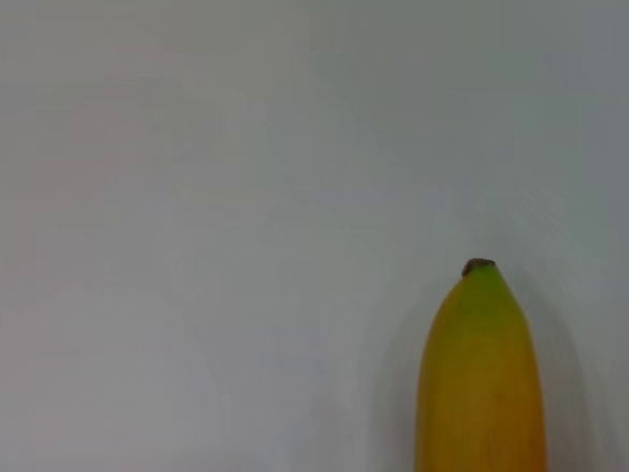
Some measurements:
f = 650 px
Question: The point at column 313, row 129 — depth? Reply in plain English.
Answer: The distance from the camera to the point at column 313, row 129 is 0.258 m.

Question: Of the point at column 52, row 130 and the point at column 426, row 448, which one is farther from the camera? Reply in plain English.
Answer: Between the point at column 426, row 448 and the point at column 52, row 130, the object deeper in the scene is the point at column 52, row 130.

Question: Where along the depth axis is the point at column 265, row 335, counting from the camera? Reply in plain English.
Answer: Along the camera's viewing axis, the point at column 265, row 335 is 0.236 m out.

